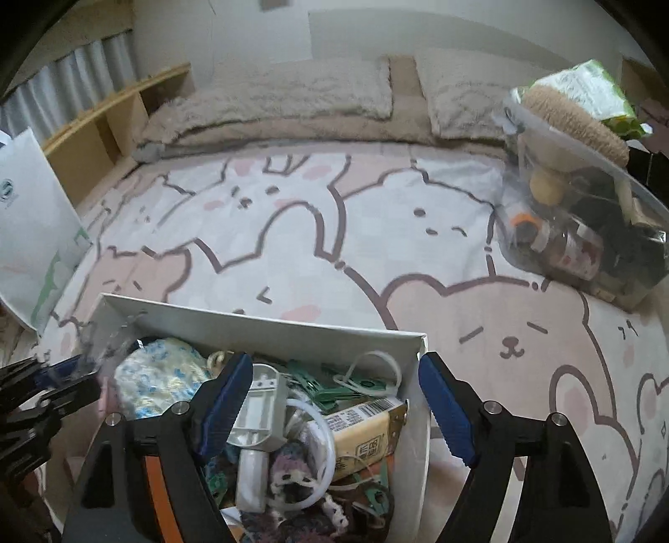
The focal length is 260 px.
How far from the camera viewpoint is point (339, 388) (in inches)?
6.88

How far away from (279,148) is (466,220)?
45.0 cm

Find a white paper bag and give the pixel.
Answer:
(34, 226)

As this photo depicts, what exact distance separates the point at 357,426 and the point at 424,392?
72mm

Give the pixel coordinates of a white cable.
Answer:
(359,384)

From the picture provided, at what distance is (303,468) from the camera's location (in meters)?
0.14

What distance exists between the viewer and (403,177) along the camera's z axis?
42.3 cm

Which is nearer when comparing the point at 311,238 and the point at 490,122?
the point at 311,238

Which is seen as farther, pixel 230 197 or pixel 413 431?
pixel 230 197

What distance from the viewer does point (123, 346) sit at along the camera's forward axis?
0.21 metres

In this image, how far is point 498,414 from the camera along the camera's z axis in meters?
0.07

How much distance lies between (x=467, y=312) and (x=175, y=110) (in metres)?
0.94

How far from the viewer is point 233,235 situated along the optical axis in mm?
379

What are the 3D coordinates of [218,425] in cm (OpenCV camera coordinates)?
(-4.0, 4.6, 7.1)

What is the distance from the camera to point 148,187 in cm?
51.4

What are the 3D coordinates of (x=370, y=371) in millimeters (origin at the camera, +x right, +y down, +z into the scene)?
(24, 61, 178)

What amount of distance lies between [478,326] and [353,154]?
0.41 meters

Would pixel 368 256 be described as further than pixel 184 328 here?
Yes

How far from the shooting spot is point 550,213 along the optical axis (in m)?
0.24
